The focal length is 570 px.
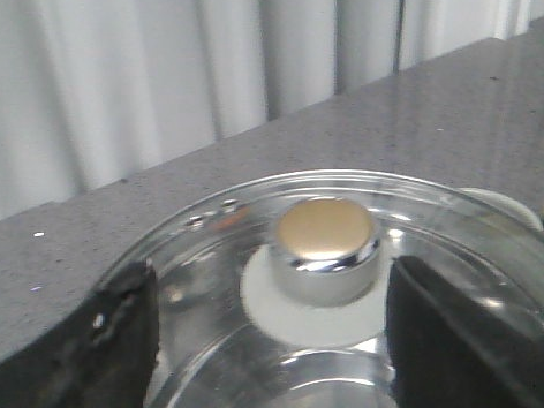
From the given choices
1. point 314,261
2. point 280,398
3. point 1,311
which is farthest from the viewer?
point 1,311

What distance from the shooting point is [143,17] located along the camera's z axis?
0.544 meters

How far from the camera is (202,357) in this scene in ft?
1.099

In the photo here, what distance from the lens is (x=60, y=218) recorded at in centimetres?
58.1

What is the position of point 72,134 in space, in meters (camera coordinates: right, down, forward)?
(-0.212, -0.074, 0.599)

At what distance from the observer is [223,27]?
625mm

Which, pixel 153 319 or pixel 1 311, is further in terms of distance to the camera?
pixel 1 311

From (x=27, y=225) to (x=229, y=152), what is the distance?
0.228 metres

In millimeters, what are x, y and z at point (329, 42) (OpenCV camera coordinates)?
(73, -208, 717)

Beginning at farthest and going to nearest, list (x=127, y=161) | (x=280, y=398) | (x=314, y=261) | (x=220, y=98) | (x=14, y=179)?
1. (x=220, y=98)
2. (x=127, y=161)
3. (x=14, y=179)
4. (x=280, y=398)
5. (x=314, y=261)

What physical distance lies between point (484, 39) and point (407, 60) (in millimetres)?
142

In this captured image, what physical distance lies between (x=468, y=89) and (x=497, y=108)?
0.201ft

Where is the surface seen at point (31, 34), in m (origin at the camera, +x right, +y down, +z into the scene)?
(-0.226, -0.160, 0.528)

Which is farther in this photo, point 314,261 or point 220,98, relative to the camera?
point 220,98

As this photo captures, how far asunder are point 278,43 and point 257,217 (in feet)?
1.387

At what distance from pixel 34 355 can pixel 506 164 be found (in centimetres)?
58.5

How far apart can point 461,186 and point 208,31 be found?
1.045 feet

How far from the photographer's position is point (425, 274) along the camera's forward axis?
0.100m

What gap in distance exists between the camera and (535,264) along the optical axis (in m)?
0.286

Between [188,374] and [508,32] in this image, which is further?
[508,32]

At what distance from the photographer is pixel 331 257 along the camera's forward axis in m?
0.211

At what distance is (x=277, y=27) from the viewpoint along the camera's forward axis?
2.279 ft

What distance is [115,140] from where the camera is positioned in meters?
0.609
